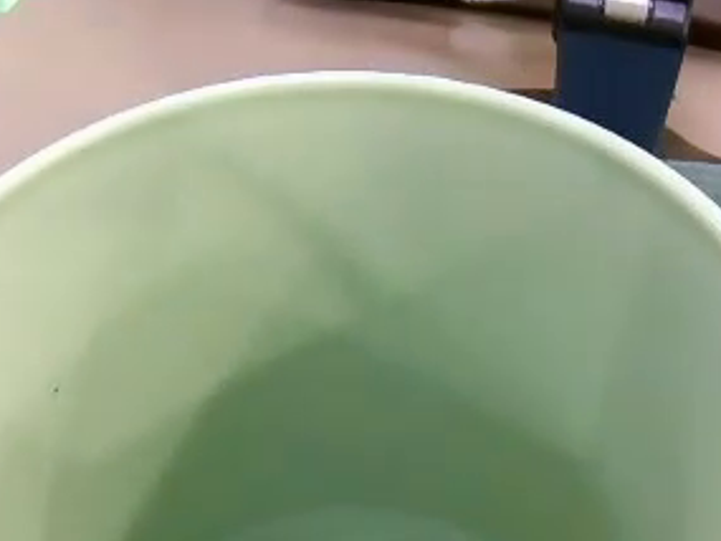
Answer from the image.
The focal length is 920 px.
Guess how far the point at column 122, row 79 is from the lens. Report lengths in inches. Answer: 16.8 inches
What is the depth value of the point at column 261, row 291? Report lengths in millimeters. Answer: 136 millimeters
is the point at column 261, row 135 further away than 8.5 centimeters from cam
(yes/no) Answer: Yes
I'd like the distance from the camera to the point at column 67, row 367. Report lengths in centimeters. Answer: 12.3 centimeters
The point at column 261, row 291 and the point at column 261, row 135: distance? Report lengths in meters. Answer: 0.025 meters
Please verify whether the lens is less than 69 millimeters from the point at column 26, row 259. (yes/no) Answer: No
